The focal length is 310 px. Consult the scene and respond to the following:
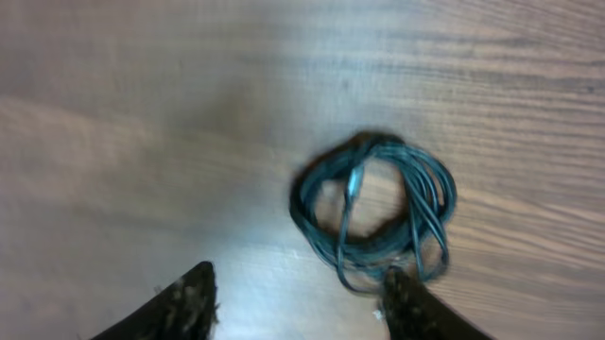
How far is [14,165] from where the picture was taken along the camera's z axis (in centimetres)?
21.9

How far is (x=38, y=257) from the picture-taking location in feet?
0.78

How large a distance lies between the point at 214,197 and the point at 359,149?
11.7 cm

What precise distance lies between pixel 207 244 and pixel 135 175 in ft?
0.25

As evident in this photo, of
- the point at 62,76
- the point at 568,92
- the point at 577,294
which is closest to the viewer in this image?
the point at 62,76

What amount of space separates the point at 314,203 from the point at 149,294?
158 millimetres

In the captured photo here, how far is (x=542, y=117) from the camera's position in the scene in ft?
0.79

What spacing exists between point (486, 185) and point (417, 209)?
64mm

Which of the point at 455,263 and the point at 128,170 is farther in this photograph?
the point at 455,263

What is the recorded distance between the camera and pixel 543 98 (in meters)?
0.24

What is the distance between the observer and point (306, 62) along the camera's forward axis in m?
0.22

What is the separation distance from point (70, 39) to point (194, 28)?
8.1 centimetres

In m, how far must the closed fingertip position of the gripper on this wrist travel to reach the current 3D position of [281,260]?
0.17

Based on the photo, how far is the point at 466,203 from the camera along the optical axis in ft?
0.84

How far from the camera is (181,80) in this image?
0.21 meters

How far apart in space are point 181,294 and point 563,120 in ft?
0.99

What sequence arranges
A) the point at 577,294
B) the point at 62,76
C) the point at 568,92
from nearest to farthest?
the point at 62,76 < the point at 568,92 < the point at 577,294

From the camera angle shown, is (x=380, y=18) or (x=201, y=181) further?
(x=201, y=181)

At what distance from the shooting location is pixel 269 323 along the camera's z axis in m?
0.27

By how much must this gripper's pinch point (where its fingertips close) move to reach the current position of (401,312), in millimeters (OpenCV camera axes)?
(26, 3, -16)

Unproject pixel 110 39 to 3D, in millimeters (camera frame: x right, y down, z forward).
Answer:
(-128, -87, 202)

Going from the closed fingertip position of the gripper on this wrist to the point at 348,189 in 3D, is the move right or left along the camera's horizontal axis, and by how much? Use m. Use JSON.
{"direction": "right", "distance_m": 0.036}

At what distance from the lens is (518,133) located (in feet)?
0.80

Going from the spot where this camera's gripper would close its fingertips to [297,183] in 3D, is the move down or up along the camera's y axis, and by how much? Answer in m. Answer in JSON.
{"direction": "up", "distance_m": 0.024}

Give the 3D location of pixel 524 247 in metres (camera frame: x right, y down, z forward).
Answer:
(0.198, 0.069, 0.273)

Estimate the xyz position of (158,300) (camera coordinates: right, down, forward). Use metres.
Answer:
(-0.032, 0.029, 0.068)

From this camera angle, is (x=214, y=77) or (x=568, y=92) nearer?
(x=214, y=77)
